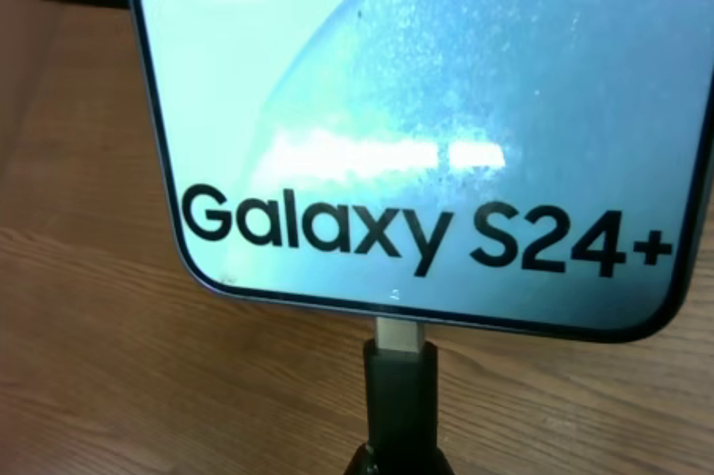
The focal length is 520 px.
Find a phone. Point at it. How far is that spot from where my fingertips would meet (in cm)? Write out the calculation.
Where the fingertips would meet: at (412, 471), depth ≈ 9.5 cm
Phone: at (440, 155), depth ≈ 6.0 cm
Forward = object depth - fingertip depth = 6.0 - 9.5 = -3.5 cm
Right of the fingertips ≈ 0.3 cm
Down from the fingertips ≈ -5.0 cm
Distance = √(forward² + right² + down²) = √((-3.5)² + 0.3² + (-5.0)²) = 6.1 cm
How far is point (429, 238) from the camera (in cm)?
6.4
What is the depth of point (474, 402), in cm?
34.7
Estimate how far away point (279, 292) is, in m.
0.073
